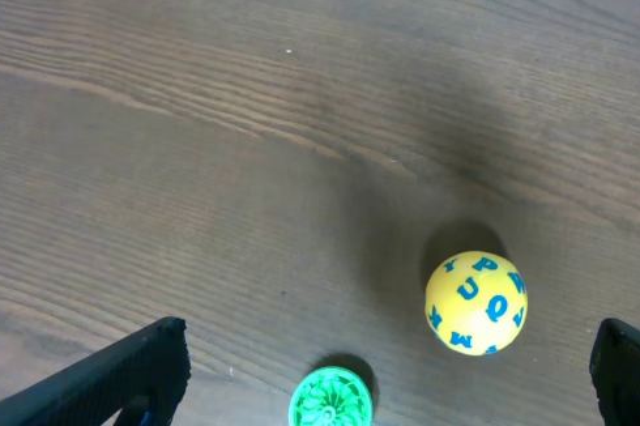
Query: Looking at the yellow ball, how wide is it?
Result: Around 6.1 cm.
